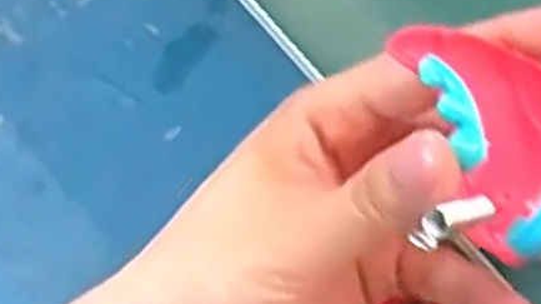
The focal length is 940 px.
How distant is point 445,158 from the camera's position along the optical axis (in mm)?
203

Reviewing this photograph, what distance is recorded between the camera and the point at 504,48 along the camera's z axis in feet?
0.745

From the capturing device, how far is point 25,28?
3.801ft

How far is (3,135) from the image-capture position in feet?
3.743

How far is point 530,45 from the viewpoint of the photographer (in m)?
0.227

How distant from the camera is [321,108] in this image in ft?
0.827

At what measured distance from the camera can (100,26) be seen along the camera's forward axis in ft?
3.876

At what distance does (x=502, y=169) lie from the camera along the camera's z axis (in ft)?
0.788
